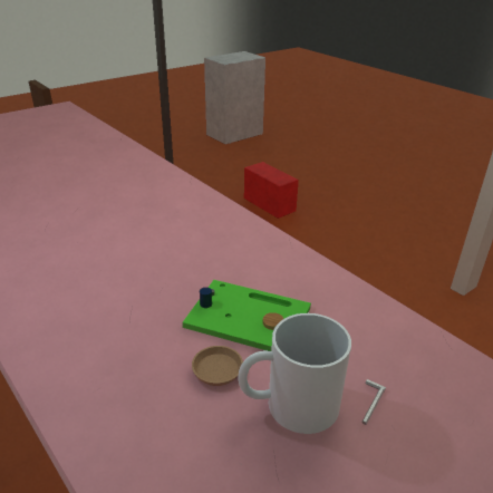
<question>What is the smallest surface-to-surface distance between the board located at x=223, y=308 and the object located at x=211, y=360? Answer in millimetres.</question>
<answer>about 23 mm</answer>
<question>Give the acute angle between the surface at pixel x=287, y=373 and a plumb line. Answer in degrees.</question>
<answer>about 0 deg</answer>
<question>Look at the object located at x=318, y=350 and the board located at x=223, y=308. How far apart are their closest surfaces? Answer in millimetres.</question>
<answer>about 36 mm</answer>
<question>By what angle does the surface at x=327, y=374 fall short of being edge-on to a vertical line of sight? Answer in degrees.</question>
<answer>about 0 deg</answer>
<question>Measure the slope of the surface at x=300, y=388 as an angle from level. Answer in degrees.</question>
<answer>about 90 deg</answer>
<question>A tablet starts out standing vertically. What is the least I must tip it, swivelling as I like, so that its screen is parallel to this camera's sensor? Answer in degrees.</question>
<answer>about 33 deg</answer>
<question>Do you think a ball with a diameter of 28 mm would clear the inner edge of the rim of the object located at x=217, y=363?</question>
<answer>yep</answer>
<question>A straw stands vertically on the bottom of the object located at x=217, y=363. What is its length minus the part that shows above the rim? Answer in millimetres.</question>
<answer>about 9 mm</answer>
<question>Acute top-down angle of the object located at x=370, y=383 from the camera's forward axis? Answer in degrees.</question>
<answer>about 32 deg</answer>
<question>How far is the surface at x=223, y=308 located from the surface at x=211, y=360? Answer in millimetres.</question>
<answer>about 97 mm</answer>
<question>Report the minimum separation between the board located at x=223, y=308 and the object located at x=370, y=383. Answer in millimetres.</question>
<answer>about 101 mm</answer>
